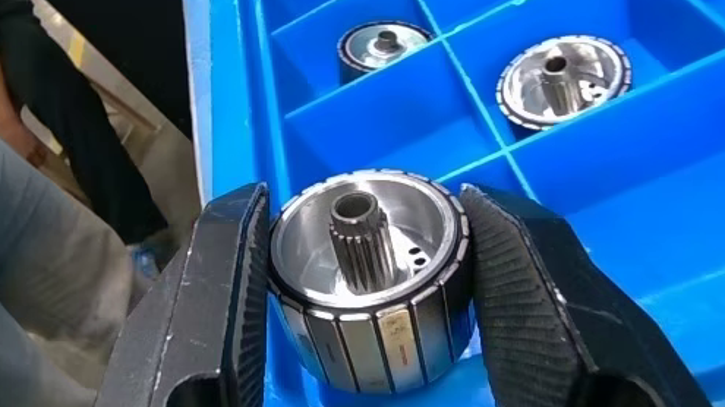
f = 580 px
(1) Distance from the blue tray near x=661, y=176 to the ridged silver cylinder near x=361, y=240 in cm? Round it.
Solution: 10 centimetres
